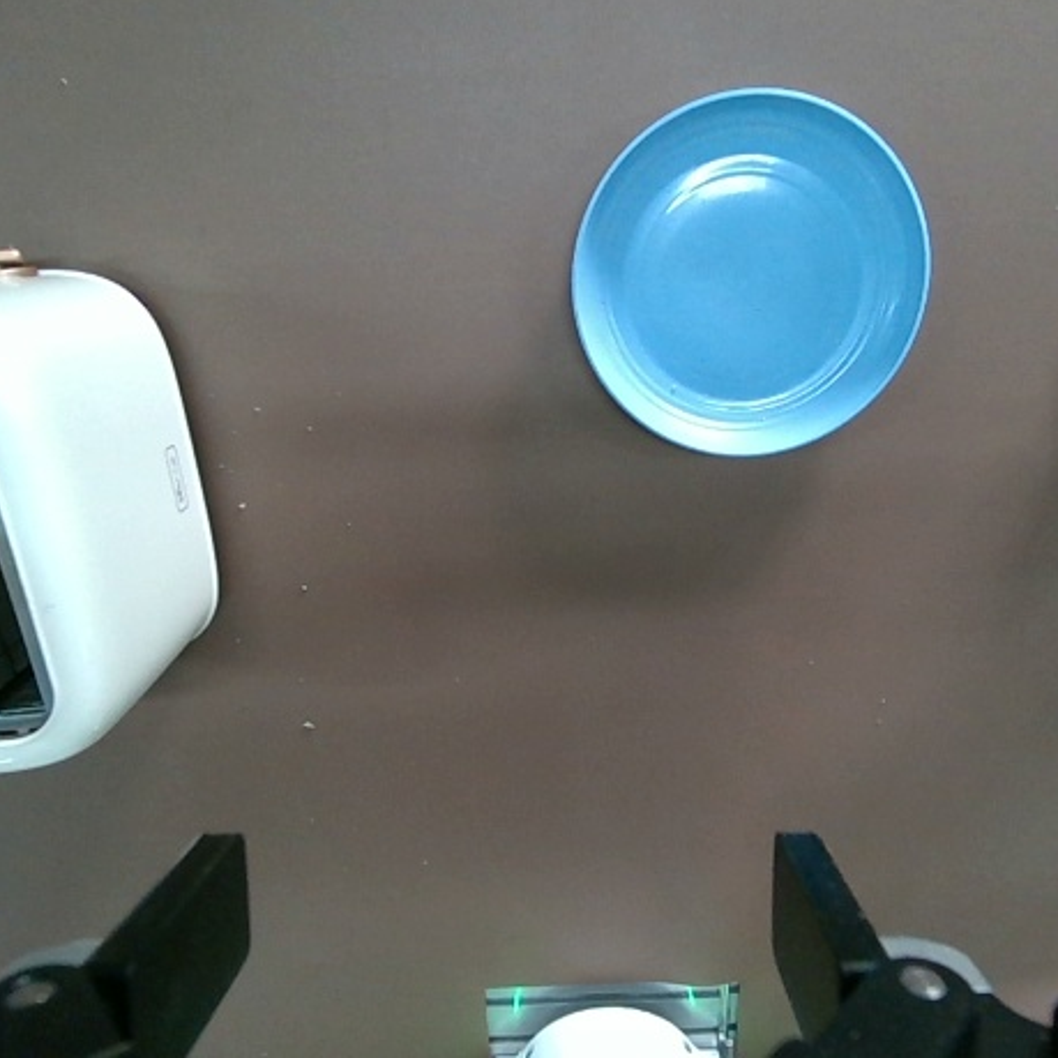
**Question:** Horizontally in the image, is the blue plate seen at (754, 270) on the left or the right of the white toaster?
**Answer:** Right

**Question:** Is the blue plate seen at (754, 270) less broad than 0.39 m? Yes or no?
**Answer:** Yes

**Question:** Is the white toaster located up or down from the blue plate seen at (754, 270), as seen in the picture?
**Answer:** Down

